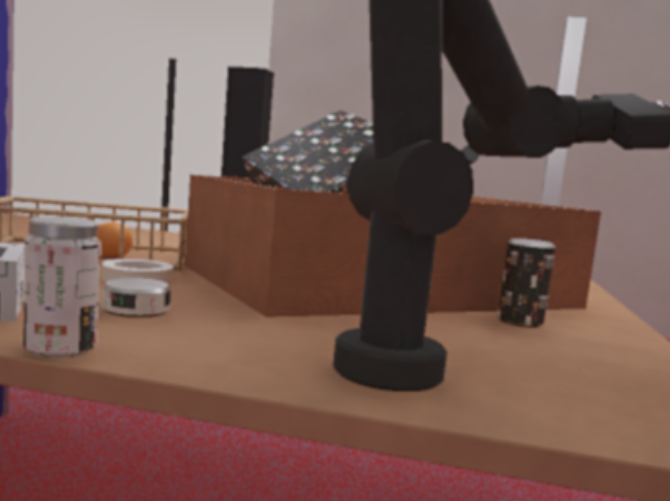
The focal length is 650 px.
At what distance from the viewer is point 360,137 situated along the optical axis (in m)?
1.077

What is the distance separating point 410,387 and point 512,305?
0.390 m

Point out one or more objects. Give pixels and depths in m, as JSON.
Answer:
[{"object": "can", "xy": [136, 297], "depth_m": 0.785}]

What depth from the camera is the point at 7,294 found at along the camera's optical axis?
0.714 meters

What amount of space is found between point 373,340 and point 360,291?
0.292 meters

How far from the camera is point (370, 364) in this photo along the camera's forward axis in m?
0.610

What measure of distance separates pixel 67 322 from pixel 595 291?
3.590 feet

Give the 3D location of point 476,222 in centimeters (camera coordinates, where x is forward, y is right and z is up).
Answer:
(100.4, 21.5, 4.1)

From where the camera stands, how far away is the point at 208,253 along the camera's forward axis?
1082 millimetres

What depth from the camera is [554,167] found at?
2160mm

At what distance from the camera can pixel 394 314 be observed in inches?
24.55

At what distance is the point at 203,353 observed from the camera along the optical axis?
67.3cm

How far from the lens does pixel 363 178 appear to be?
0.634 m

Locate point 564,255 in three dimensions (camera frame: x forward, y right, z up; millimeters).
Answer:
(1103, 381, -10)
